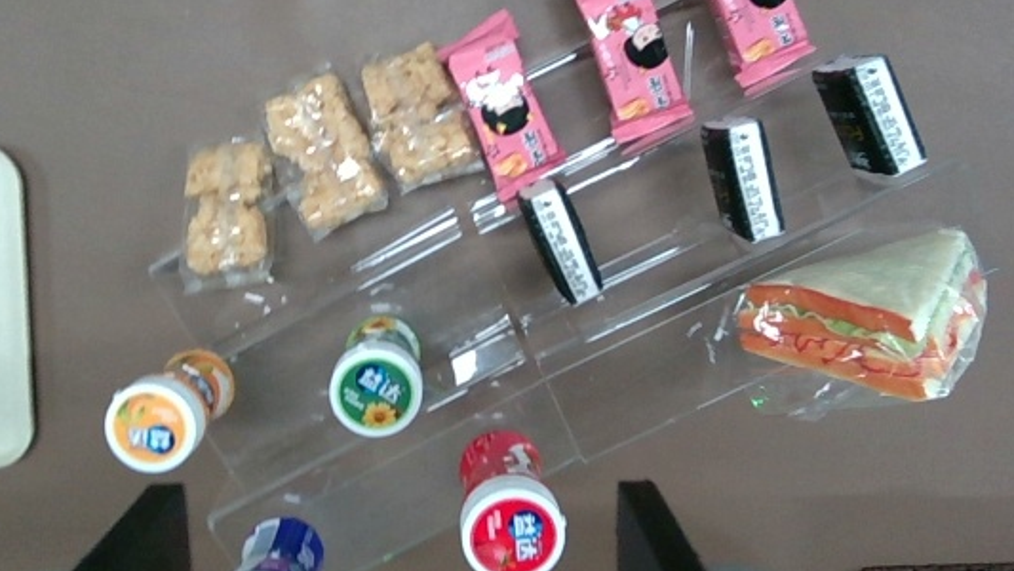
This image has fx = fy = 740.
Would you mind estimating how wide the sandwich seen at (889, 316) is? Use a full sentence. The true width of the sandwich seen at (889, 316) is 12.0 centimetres.
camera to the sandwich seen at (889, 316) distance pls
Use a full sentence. Looking through the camera, the sandwich seen at (889, 316) is about 35.6 centimetres away.
